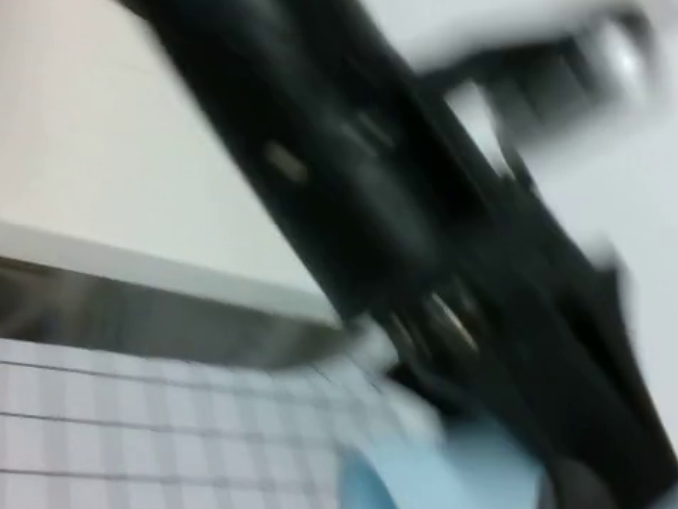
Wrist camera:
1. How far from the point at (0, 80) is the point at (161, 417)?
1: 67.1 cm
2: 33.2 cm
2
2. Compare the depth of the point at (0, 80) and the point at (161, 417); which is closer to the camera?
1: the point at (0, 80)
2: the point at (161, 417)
2
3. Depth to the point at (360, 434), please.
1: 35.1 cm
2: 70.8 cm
2
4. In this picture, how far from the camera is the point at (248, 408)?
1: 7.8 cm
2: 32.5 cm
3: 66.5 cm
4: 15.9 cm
3
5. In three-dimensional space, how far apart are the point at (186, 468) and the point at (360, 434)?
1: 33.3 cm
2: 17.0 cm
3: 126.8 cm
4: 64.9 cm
2
